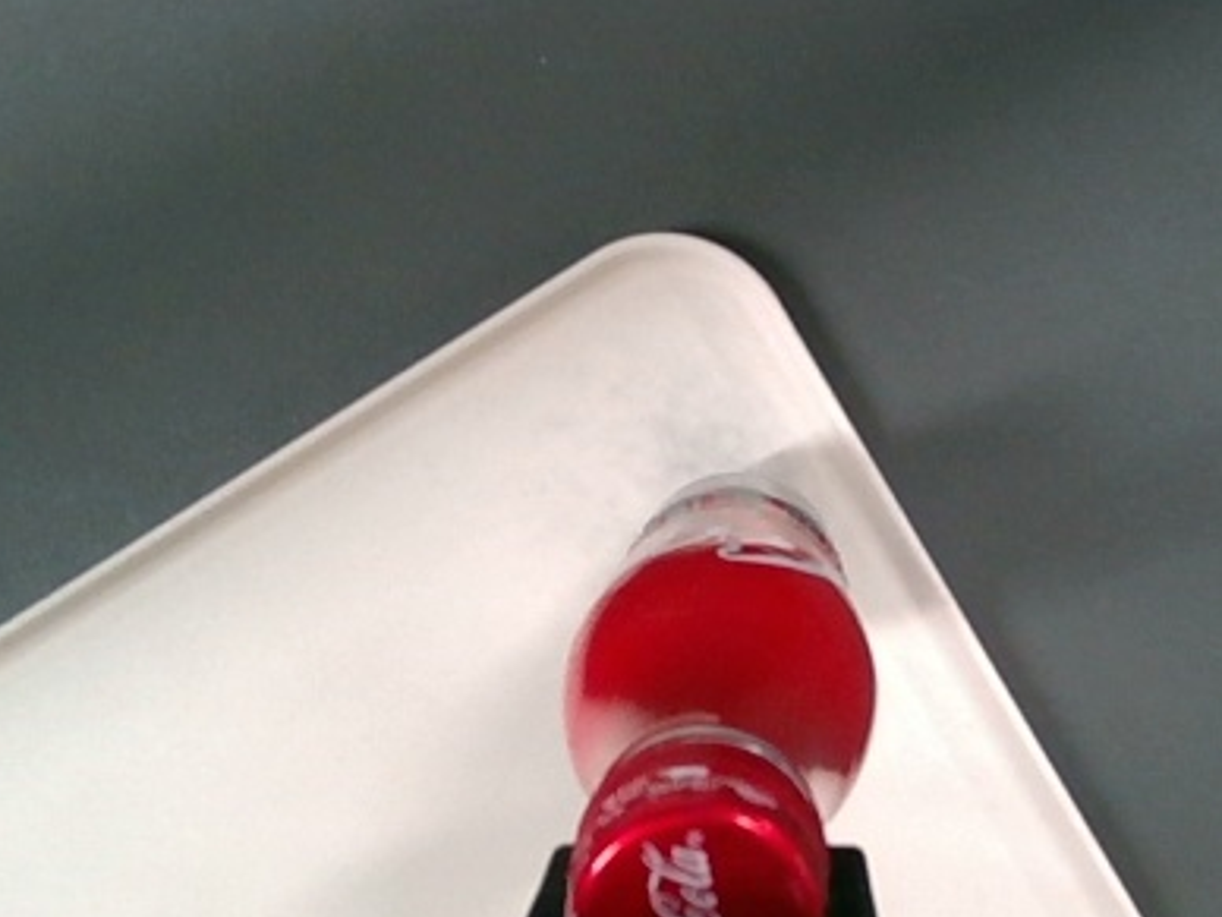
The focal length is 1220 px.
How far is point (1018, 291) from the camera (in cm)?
31.9
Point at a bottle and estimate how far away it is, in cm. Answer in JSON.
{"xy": [716, 663], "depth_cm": 17.8}
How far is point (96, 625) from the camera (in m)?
0.336
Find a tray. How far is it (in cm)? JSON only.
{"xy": [256, 767], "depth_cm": 34.1}
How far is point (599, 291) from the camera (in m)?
0.320
